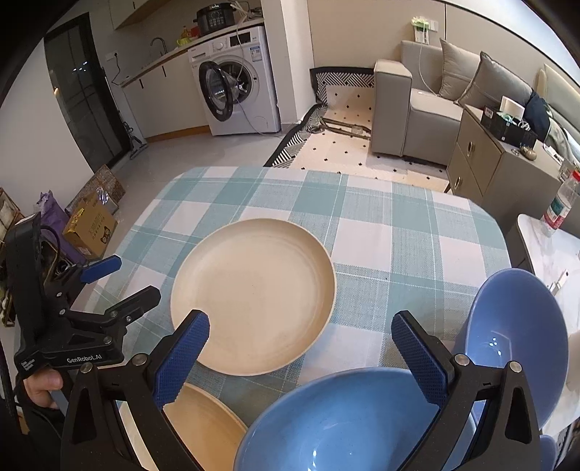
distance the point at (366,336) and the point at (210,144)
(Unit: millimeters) 1796 millimetres
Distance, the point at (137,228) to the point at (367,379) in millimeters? 462 millimetres
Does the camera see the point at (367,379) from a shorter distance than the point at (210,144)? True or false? true
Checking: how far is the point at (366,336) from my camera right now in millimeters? 213 millimetres
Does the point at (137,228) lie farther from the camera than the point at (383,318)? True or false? true
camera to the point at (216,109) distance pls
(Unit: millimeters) 1264 millimetres
